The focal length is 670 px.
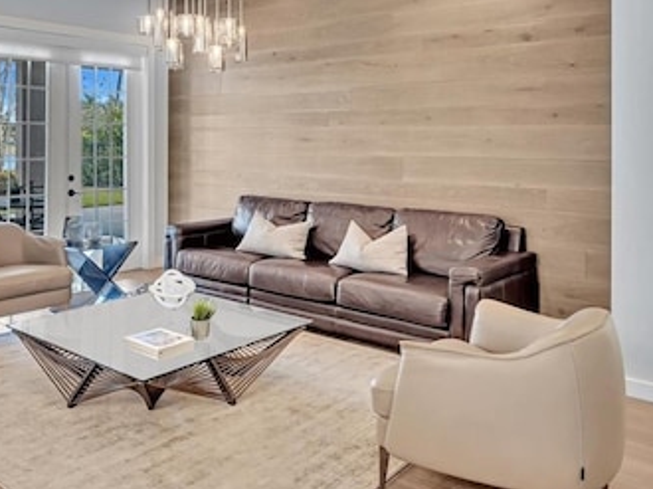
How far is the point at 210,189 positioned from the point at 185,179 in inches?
16.1

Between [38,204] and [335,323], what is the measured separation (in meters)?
3.11

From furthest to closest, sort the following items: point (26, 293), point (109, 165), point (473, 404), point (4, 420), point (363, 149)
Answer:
point (109, 165) > point (363, 149) > point (26, 293) > point (4, 420) > point (473, 404)

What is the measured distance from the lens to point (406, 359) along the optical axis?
8.78 ft

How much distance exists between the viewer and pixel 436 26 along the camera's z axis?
505cm

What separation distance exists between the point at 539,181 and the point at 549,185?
0.07 metres

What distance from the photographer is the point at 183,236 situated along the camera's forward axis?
19.0 feet

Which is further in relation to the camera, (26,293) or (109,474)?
(26,293)

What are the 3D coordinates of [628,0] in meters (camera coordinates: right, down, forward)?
(1.63, -1.33, 3.66)

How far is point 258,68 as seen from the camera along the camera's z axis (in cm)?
619

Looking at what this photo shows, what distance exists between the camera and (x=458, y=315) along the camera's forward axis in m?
4.22

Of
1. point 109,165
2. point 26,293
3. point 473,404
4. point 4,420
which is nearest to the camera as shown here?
point 473,404

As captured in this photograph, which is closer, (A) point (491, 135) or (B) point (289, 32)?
(A) point (491, 135)

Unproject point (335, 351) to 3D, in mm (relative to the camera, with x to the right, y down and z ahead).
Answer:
(43, 686, 4572)

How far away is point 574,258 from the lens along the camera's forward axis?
465cm

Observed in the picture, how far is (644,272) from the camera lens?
381 cm

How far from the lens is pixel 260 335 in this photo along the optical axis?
3.65 meters

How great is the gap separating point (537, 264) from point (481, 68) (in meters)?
1.44

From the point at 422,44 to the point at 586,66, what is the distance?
124 cm

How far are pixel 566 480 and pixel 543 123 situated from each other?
277cm

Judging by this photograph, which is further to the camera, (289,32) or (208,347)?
(289,32)

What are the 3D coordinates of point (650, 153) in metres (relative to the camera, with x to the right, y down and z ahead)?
(1.70, -0.50, 3.70)

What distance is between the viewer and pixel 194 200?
6.91 m
